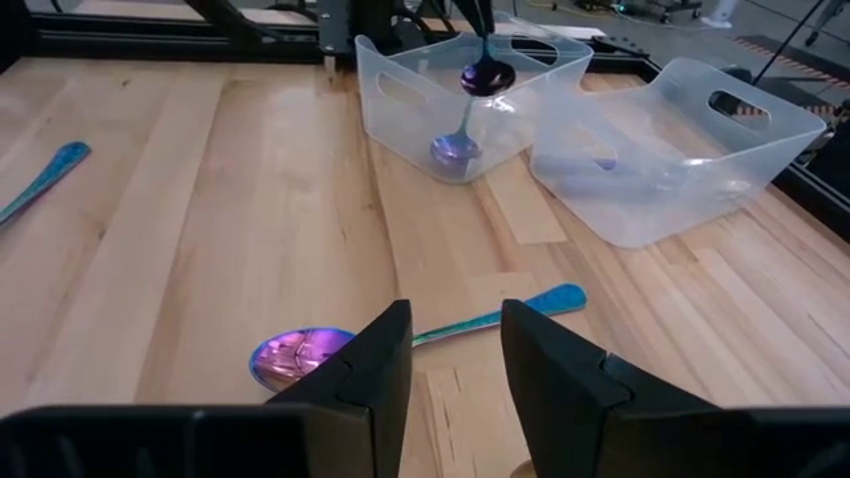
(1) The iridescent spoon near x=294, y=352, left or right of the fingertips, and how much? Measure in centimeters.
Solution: left by 7.3 cm
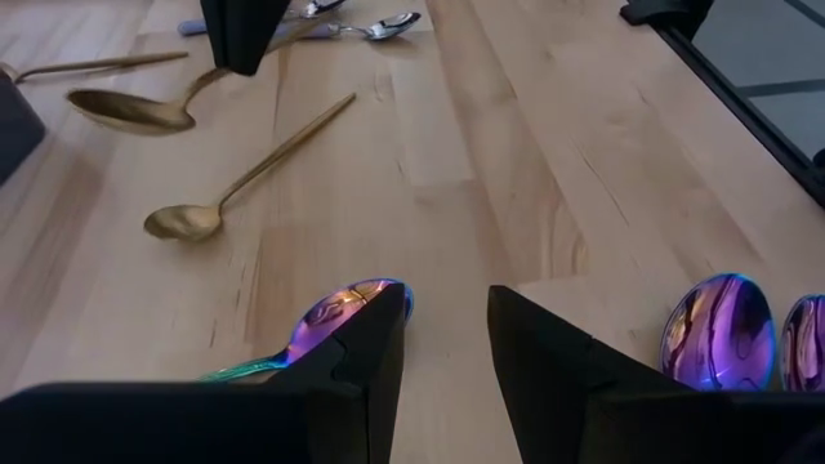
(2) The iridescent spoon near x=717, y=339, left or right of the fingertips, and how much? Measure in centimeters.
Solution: right by 11.7 cm
